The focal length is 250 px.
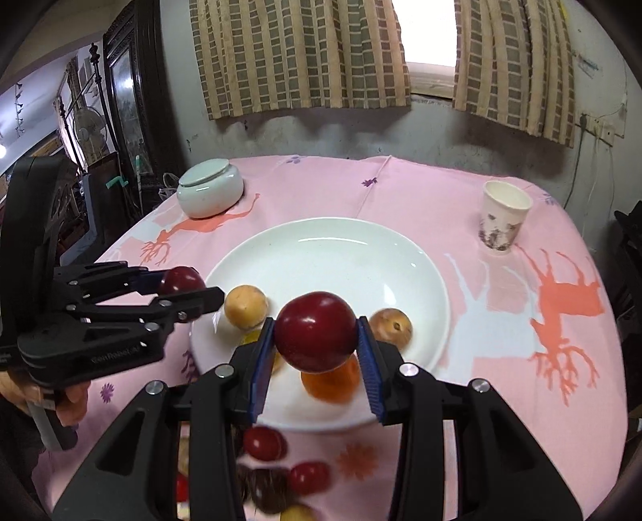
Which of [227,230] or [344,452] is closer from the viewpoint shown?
[344,452]

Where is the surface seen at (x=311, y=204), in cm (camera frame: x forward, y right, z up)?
(40.4, -1.0, 9.6)

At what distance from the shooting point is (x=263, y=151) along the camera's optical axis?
110.4 centimetres

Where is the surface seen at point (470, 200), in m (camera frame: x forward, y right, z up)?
(0.360, 0.264, 0.106)

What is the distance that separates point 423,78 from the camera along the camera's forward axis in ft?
2.106

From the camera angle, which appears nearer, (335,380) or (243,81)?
(335,380)

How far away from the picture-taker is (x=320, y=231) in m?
0.321

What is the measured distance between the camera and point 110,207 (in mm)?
1325

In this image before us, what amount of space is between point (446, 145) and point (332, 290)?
0.831 metres

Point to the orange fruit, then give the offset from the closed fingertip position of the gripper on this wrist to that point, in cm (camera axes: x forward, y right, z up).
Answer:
(330, 380), offset (2.9, 0.8, -4.6)

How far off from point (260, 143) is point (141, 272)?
1.100 meters

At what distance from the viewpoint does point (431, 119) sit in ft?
2.377

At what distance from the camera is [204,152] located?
123.7 cm

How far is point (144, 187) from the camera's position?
4.178 feet

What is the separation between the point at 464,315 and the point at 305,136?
39.07 inches

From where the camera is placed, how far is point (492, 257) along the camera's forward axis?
0.266m

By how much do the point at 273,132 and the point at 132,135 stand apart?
0.982 meters

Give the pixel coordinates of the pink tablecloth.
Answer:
(521, 400)

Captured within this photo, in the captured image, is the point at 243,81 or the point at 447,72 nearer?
the point at 447,72
